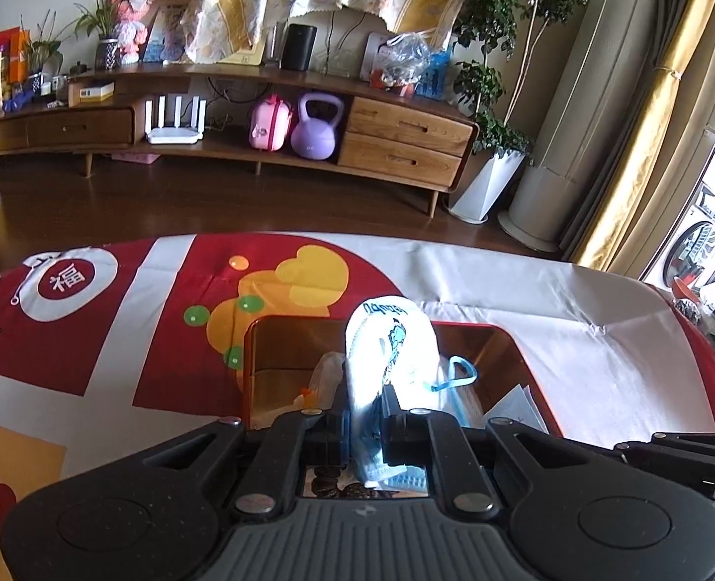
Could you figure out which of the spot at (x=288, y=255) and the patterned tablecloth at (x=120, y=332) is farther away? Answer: The spot at (x=288, y=255)
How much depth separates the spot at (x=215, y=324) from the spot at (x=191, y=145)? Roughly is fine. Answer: Approximately 41 in
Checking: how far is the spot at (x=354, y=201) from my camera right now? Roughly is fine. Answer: Approximately 60 in
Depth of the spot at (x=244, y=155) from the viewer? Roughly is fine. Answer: Approximately 53 in
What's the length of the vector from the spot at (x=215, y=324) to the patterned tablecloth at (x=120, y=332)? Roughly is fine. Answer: Approximately 3 in
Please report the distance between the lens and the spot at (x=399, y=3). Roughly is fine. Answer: Approximately 46 in
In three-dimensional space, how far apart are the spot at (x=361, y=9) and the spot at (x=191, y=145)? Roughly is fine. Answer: Approximately 34 in
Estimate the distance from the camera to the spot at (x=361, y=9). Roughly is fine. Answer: Approximately 46 in
